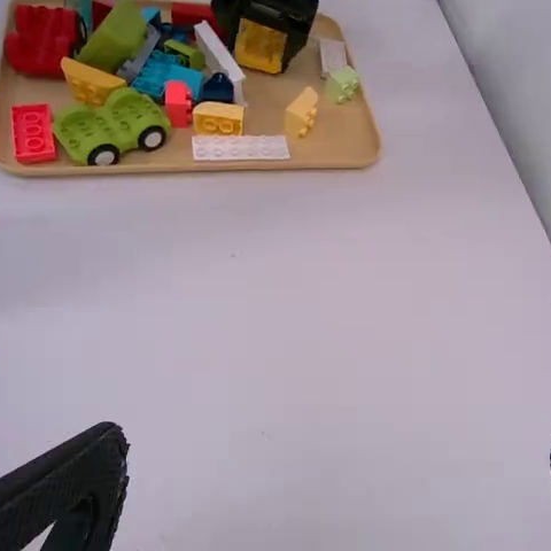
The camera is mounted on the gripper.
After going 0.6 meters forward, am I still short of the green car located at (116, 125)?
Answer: No.
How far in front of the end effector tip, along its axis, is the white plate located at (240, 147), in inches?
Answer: About 15.7 inches.
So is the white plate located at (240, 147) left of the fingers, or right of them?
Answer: From what I can see, left.
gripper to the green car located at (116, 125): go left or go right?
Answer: Going by the photo, left.
